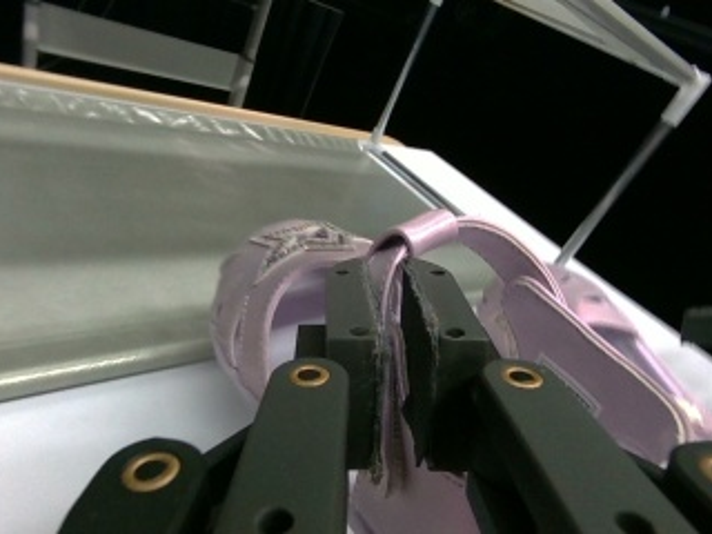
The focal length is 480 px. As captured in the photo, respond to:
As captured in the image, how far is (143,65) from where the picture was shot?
1.725 m

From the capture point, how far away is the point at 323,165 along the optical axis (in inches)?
18.12

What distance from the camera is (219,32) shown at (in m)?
1.895

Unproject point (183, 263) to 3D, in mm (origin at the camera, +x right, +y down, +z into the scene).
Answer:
(-94, -2, 260)

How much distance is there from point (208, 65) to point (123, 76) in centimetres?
31.6

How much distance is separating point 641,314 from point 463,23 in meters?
1.237

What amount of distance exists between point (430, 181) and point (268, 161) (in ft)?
0.704

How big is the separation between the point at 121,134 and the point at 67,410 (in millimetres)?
244

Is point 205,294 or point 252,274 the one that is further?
point 205,294

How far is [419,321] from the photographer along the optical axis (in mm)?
86

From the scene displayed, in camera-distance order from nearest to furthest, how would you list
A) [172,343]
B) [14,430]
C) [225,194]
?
[14,430] → [172,343] → [225,194]

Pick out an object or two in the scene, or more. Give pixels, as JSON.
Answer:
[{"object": "strap", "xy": [428, 236]}]

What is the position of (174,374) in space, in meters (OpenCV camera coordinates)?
(-0.077, 0.046, 0.202)

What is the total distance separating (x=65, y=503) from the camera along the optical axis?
0.145 metres

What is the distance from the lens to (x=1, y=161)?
0.876ft

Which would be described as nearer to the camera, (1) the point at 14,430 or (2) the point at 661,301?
(1) the point at 14,430

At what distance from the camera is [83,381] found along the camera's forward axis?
7.14 inches

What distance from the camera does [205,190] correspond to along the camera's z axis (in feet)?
1.094
